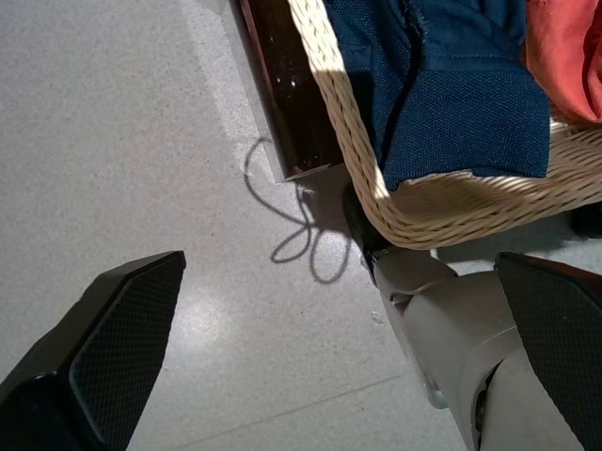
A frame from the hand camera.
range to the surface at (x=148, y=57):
480 mm
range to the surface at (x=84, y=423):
64 mm
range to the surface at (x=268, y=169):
492 mm
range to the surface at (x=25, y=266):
545 mm
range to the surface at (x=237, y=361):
534 mm
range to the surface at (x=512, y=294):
104 mm
